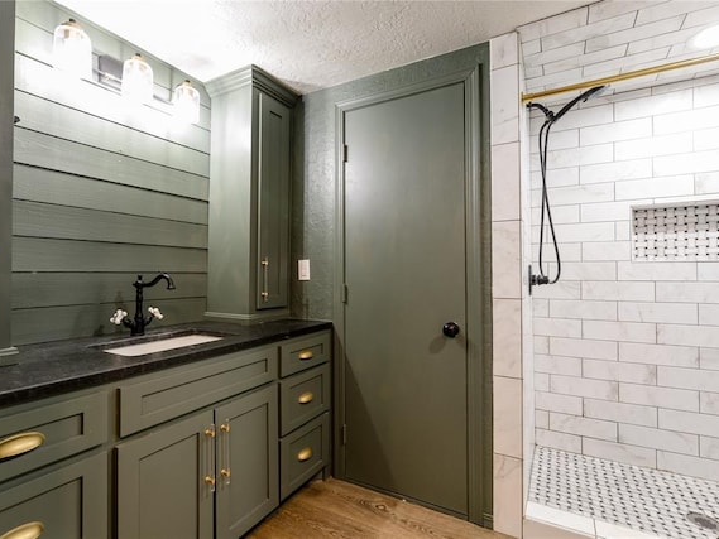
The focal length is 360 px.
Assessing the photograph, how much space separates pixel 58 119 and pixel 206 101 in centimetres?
86

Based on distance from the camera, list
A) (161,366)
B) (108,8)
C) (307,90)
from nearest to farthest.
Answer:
(161,366)
(108,8)
(307,90)

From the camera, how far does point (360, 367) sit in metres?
2.10

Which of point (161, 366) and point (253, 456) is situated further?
point (253, 456)

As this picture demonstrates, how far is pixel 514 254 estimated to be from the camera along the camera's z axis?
173 centimetres

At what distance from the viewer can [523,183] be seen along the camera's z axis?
1816 mm

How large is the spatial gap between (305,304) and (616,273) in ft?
6.40

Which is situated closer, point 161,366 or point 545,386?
point 161,366

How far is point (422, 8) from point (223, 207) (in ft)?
4.77

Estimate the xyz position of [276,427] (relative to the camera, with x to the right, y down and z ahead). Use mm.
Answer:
(-402, 758, 1739)

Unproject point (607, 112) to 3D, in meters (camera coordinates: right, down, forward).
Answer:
(1.55, -0.98, 2.32)

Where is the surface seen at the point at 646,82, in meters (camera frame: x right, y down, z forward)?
(1.68, -1.10, 2.18)

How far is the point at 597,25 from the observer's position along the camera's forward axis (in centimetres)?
164

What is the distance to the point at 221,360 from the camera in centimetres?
146

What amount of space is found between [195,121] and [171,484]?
1.76 metres

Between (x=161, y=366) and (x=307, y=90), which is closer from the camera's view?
(x=161, y=366)

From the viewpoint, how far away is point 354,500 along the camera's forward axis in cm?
194

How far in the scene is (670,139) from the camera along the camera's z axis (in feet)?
7.15

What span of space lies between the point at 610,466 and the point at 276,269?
7.79 feet

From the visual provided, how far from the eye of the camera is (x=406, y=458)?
77.5 inches

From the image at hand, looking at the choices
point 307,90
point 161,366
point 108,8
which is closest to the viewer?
point 161,366

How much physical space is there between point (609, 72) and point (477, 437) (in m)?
2.07

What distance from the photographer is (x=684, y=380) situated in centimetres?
214
